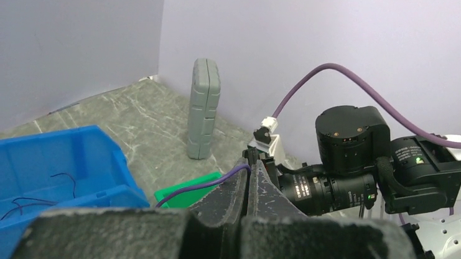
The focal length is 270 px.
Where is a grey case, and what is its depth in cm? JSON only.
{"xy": [206, 78], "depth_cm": 50.5}
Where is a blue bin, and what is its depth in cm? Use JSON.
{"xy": [78, 152], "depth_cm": 44.7}
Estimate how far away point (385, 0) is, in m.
0.53
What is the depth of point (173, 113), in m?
0.72
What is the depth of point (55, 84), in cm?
58.0
